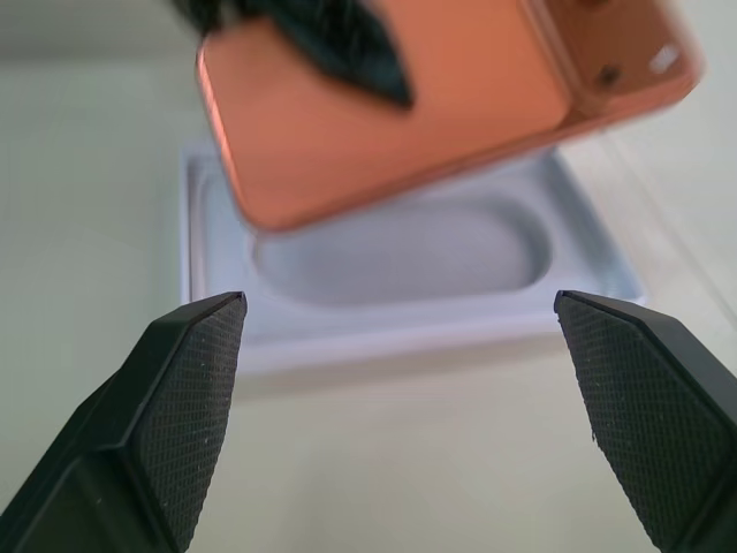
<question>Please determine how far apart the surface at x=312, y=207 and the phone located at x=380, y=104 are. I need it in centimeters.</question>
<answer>4.5</answer>
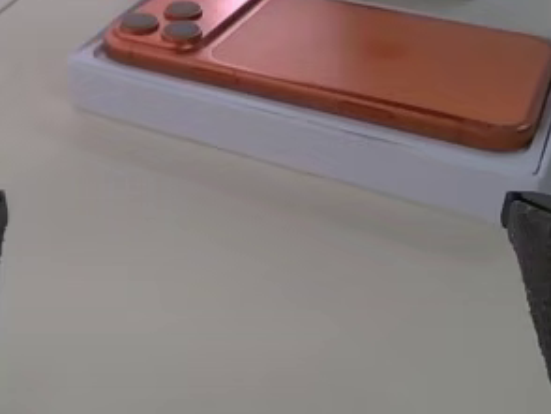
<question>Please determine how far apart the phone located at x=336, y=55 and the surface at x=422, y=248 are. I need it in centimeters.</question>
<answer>7.9</answer>
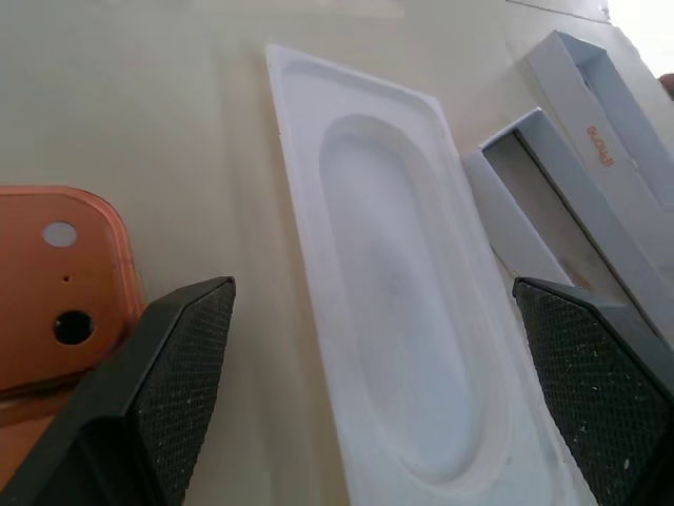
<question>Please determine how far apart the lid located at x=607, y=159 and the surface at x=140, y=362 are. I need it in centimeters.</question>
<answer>32.4</answer>
